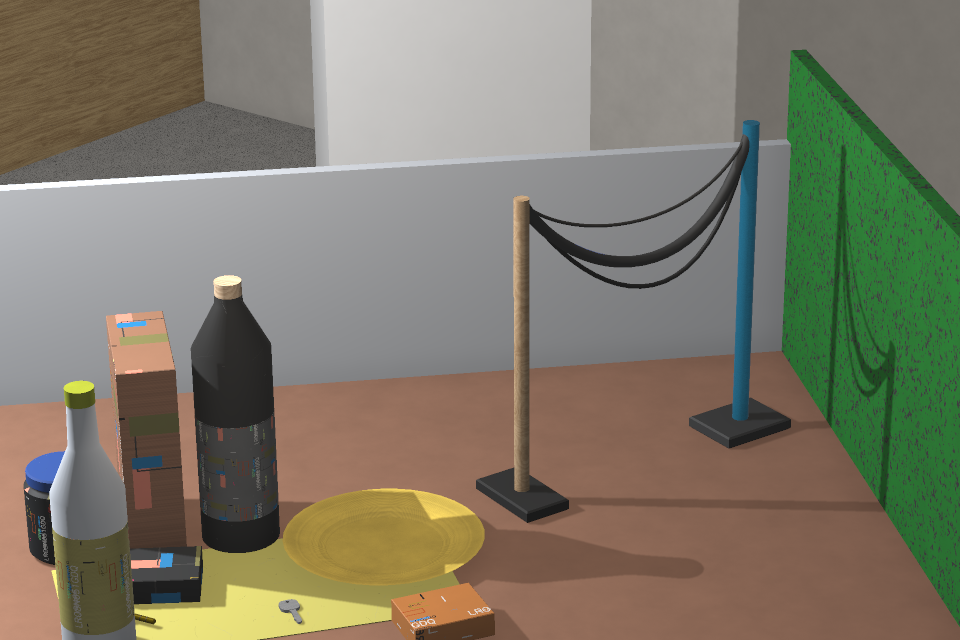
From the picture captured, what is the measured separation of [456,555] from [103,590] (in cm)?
41.8

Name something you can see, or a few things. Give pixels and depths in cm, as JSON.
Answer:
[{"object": "box", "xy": [443, 615], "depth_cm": 254.2}]

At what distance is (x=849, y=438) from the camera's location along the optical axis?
2.93 m

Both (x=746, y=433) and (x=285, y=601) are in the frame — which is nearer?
(x=285, y=601)

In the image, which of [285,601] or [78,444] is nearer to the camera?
[78,444]

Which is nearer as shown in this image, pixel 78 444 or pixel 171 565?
pixel 78 444

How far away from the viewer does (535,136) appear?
3.94 meters

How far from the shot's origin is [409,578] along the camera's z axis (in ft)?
8.67

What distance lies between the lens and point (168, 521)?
8.783 ft

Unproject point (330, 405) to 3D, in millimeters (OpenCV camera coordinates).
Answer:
(-188, 108, 3077)

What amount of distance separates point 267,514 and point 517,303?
0.36m

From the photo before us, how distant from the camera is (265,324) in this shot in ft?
10.15

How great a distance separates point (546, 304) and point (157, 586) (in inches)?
29.37

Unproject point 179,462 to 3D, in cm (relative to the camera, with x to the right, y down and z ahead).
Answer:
(-32.6, 15.5, 265.2)

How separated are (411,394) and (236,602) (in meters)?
0.55

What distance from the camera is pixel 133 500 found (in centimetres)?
265.9

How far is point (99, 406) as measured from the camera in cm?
308.0

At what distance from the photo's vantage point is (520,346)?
2.75 m
